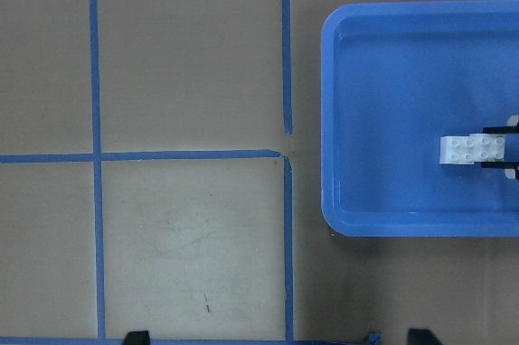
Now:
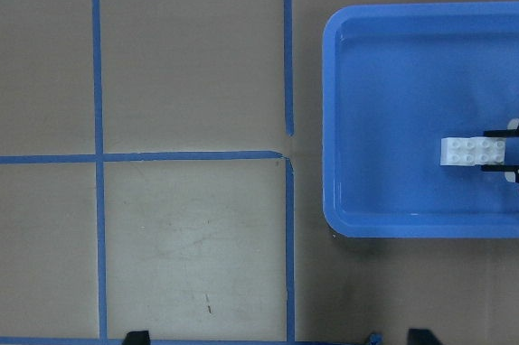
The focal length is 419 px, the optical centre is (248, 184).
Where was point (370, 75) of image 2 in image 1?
[368, 73]
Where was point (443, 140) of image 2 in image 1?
[442, 139]
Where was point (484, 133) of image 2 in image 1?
[483, 130]
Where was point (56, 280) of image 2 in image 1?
[54, 280]
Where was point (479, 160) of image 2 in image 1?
[479, 157]
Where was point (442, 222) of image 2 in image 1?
[441, 221]
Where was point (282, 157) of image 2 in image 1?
[281, 156]
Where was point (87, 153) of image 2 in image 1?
[84, 153]
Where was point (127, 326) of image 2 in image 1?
[125, 326]
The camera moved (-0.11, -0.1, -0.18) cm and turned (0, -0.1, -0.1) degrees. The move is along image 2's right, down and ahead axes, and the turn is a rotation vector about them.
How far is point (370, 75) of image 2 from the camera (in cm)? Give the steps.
Match in image 1: (368, 73)
Lens distortion: small
Without the rotation = (368, 73) rotated by (0, 0.1, 0.1) degrees = (369, 73)
Shift in y = 73 - 75 = -2 px, too small to triangulate
Depth ≈ 50.9 cm
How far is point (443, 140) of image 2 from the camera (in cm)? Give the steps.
Match in image 1: (442, 139)
Lens distortion: small
Without the rotation = (442, 139) rotated by (0, 0.1, 0.1) degrees = (443, 139)
Shift in y = 139 - 140 = -1 px, too small to triangulate
Depth ≈ 49.5 cm
